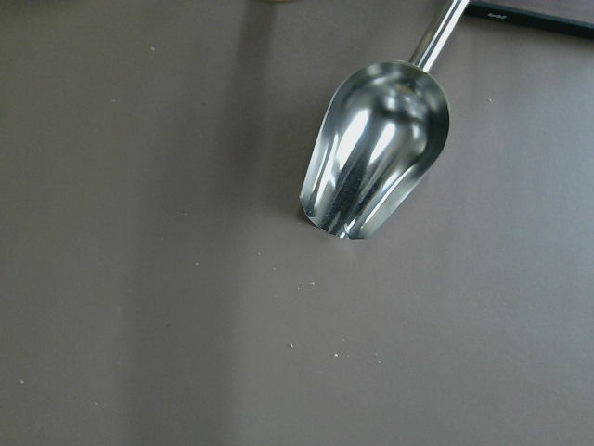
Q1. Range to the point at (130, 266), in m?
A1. Approx. 0.367 meters

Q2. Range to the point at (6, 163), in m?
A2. Approx. 0.365 meters

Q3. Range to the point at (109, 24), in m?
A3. Approx. 0.373 meters

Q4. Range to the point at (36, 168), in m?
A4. Approx. 0.366 meters

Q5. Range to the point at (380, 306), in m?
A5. Approx. 0.373 meters

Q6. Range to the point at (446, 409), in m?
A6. Approx. 0.372 meters

